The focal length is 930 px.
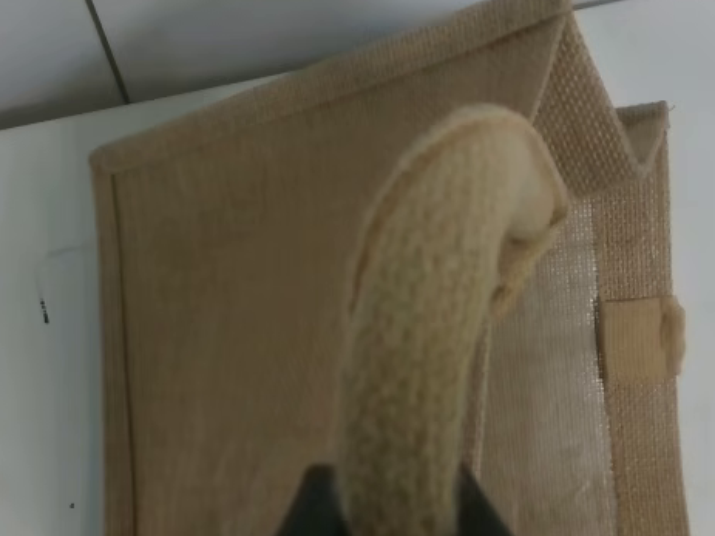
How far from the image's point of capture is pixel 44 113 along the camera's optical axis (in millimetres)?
527

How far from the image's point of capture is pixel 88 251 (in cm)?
50.6

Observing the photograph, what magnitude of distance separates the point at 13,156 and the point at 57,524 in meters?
0.199

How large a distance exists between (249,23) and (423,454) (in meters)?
0.415

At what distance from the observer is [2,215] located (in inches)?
20.03

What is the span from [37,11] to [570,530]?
33.4 centimetres

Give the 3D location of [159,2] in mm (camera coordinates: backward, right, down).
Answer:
(-444, -92, -123)

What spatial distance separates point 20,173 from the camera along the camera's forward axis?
515 mm

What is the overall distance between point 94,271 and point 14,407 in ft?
0.266

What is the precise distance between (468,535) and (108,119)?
46.6 cm

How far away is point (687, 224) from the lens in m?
0.490

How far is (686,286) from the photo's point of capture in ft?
1.573

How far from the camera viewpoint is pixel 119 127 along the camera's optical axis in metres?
0.525

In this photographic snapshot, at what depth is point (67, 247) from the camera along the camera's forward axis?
0.506 meters

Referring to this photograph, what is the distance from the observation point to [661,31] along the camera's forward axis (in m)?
0.526

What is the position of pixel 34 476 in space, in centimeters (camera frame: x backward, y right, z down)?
(-47.5, -16.3, 10.6)

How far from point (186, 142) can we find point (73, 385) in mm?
143

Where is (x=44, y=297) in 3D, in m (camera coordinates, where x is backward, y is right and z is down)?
(-0.499, -0.166, 0.016)
